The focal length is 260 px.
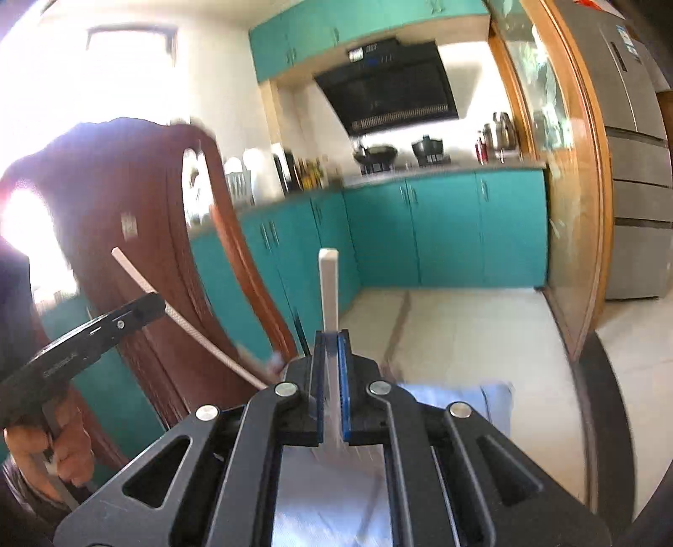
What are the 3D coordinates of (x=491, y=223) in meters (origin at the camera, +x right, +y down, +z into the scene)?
(0.899, -0.281, 1.263)

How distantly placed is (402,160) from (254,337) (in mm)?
1637

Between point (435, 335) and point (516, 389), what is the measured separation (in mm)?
528

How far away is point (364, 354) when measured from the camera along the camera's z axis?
1.226 m

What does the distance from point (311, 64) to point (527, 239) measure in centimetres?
191.1

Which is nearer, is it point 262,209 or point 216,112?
point 262,209

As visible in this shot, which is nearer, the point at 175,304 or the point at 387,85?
the point at 175,304

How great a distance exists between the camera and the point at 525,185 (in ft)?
3.528

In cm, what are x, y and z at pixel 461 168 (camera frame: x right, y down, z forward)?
(70.8, -57.7, 123.0)

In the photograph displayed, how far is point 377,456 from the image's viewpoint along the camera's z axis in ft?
0.895

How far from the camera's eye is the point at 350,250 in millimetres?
1714

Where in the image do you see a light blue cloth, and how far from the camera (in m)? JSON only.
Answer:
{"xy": [454, 396], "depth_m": 0.371}

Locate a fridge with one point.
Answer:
(635, 168)

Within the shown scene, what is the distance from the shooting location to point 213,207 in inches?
16.18

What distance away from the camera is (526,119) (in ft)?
3.690

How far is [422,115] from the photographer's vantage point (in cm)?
155.9

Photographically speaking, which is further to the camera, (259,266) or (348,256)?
(348,256)

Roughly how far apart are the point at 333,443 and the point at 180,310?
286 mm

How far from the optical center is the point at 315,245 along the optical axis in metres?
1.368
